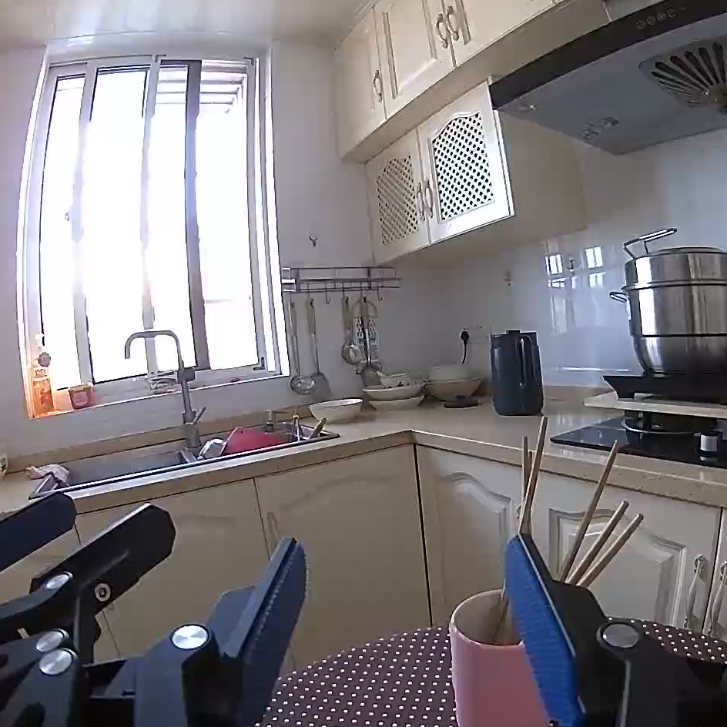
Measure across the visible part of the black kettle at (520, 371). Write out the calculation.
Physical size ≈ 14.7 cm
Endpoints: (491, 373), (541, 371)
Size in the image = √((541 − 491)² + (373 − 371)²) = 50 px
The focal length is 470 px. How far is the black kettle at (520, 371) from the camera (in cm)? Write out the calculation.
Distance from the camera = focal length × physical size ÷ size in the image = 470 × 14.7 ÷ 50 = 138.2 cm
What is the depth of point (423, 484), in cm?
132.5
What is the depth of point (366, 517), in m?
1.255
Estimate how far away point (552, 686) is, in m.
0.077
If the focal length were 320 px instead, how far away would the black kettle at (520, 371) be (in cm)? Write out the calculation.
Distance from the camera = focal length × physical size ÷ size in the image = 320 × 14.7 ÷ 50 = 94.1 cm
